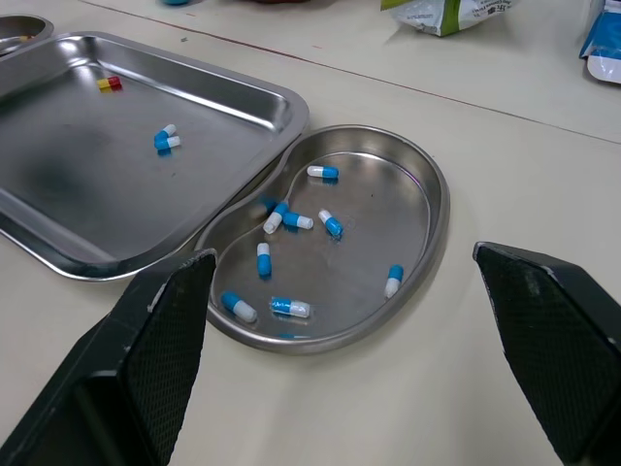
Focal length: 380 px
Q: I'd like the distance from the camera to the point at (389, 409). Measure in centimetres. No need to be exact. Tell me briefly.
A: It's roughly 16cm from the lens.
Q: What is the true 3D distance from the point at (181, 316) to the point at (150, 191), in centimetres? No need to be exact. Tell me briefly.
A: Around 21cm, point to point.
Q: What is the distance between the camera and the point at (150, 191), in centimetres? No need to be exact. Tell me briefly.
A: Somewhere near 27cm.
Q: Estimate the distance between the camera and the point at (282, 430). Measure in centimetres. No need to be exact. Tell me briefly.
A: The point at (282, 430) sits about 16cm away.
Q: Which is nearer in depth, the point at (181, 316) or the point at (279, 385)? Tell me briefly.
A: Closer: the point at (181, 316)
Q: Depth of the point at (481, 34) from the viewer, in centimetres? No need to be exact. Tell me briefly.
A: That's 41cm.
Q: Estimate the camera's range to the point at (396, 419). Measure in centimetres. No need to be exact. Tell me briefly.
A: The point at (396, 419) sits about 16cm away.
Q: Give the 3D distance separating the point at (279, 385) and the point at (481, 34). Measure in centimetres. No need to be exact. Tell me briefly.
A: Close to 42cm.
